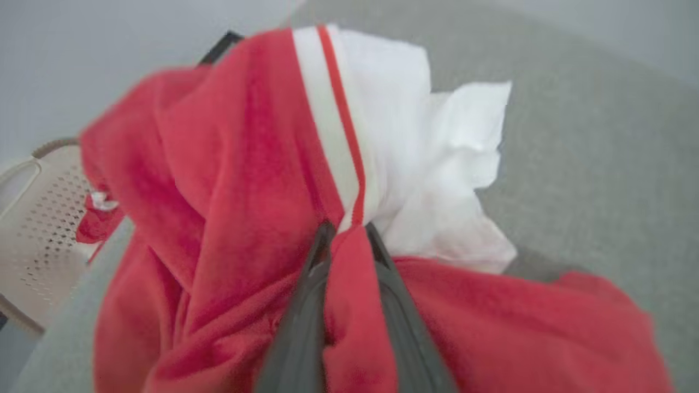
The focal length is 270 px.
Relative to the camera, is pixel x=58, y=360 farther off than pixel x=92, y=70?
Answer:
No.
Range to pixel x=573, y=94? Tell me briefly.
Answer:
About 7.7 inches.
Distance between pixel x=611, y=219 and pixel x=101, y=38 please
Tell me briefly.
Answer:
Roughly 26.1 inches.
